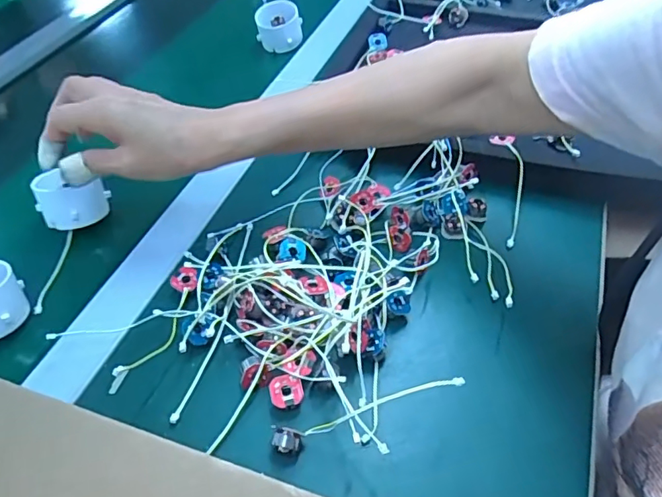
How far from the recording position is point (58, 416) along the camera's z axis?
0.806ft

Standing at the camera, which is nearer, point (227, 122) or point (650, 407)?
point (650, 407)

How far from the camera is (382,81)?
0.35 m

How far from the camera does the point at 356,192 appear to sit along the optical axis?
41.7 cm

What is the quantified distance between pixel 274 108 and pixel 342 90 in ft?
0.15

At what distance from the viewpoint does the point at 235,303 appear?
1.163 ft

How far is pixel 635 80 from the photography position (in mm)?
260

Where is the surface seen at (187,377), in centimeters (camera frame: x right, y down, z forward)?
(-9.2, 8.3, 33.2)

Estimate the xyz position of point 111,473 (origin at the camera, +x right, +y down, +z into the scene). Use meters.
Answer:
(-0.099, 0.102, 0.233)

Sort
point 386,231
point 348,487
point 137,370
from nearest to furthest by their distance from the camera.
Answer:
point 348,487
point 137,370
point 386,231

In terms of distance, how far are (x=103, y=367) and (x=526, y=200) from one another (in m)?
0.34

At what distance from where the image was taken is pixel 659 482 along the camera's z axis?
23.6 centimetres

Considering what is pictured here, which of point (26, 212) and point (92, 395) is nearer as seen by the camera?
point (92, 395)

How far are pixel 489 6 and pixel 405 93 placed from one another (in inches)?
14.48

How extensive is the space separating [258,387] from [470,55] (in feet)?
0.83

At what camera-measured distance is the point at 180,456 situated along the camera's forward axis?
234 millimetres

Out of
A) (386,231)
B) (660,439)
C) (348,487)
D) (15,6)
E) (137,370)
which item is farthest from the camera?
(15,6)

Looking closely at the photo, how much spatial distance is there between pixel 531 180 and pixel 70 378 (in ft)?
1.22

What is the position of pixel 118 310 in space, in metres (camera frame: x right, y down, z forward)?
(-0.149, 0.043, 0.361)

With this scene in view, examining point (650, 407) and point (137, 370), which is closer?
point (650, 407)

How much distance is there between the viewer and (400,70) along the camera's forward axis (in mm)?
357

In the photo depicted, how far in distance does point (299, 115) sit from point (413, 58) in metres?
0.09

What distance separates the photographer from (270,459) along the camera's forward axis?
0.979 feet
